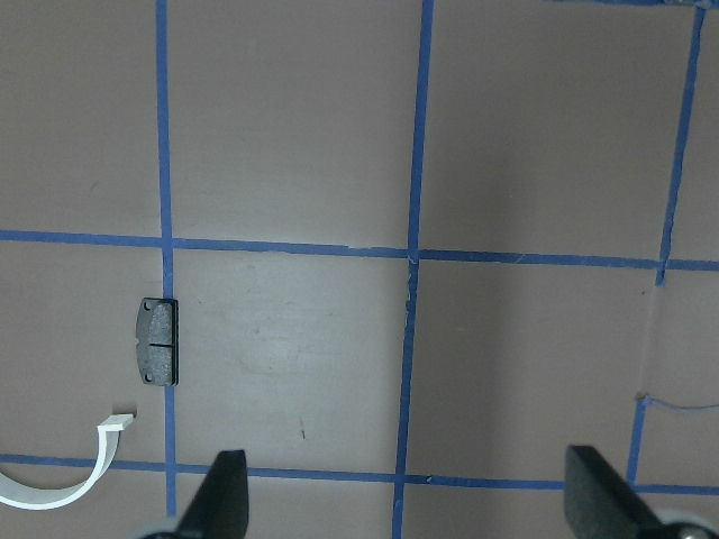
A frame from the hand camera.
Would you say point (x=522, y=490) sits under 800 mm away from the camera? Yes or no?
Yes

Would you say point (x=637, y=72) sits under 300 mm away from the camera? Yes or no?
No

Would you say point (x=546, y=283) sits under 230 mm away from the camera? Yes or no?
No

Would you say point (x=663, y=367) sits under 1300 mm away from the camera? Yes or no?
Yes

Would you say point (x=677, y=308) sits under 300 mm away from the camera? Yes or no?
No

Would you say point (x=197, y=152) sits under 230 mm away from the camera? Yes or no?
No

